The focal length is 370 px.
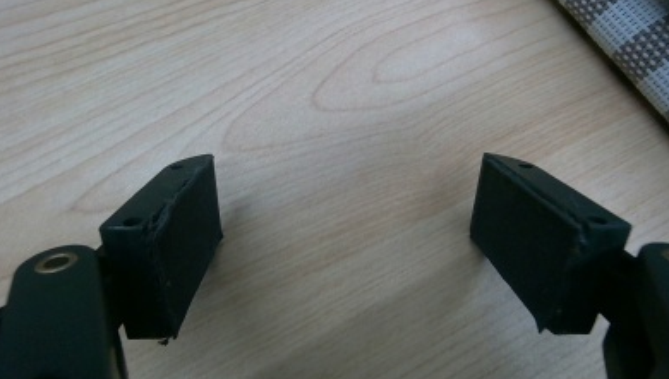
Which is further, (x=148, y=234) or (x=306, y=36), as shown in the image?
(x=306, y=36)

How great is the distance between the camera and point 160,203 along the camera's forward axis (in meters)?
0.068

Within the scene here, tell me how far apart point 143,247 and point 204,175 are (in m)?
0.025

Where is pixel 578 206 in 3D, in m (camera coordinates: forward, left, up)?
(0.069, -0.045, -0.003)

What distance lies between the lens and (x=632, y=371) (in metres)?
0.063

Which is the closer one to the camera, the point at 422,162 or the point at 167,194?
the point at 167,194

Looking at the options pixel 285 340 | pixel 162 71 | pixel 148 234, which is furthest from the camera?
pixel 162 71

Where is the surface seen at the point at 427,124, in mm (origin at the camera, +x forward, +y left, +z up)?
(114, -28, 20)

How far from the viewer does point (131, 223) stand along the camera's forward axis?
63 mm

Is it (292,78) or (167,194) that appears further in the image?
(292,78)

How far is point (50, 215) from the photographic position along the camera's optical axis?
0.103m

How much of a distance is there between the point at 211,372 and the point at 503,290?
0.078 metres

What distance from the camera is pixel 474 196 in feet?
0.352

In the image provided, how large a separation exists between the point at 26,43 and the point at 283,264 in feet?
0.371

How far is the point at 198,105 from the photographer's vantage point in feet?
0.376

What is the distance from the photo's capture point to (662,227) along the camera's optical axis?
0.106 meters

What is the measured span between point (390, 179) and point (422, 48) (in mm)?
47

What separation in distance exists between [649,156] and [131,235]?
0.139 meters

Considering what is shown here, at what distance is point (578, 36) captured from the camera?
0.126m

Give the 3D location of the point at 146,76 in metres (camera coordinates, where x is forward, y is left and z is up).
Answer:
(0.117, 0.060, 0.036)

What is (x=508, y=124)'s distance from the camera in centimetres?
11.5

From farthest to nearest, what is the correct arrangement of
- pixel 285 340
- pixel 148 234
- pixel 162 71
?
pixel 162 71 > pixel 285 340 > pixel 148 234

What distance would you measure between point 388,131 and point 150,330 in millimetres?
81
